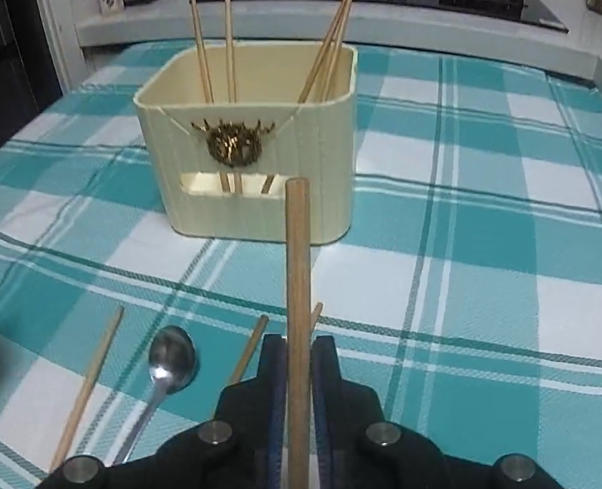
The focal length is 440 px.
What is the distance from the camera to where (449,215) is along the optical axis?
37.5 centimetres

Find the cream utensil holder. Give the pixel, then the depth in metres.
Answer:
[246, 159], 0.302 metres

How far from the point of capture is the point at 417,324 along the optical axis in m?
0.296

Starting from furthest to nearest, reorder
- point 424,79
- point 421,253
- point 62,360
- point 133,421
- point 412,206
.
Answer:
point 424,79, point 412,206, point 421,253, point 62,360, point 133,421

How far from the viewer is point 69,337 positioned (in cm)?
29.8

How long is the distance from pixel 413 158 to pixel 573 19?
67.8 cm

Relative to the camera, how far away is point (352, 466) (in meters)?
0.070

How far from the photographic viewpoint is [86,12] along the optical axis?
31.70 inches

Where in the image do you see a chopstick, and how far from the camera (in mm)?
(297, 308), 125 mm

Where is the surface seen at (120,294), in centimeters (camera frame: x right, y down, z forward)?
(-14.5, 4.1, 32.9)

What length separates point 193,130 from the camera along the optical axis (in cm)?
29.3

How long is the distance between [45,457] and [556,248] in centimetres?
42.9

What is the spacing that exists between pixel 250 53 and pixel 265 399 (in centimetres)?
35.4

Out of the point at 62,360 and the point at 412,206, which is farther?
the point at 412,206

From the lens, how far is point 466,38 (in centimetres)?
61.7

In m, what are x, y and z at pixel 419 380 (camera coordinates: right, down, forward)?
(0.077, 0.088, 0.266)

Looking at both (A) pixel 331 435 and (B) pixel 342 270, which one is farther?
(B) pixel 342 270

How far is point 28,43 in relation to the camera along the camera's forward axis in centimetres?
76.3

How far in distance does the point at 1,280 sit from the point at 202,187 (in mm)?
220
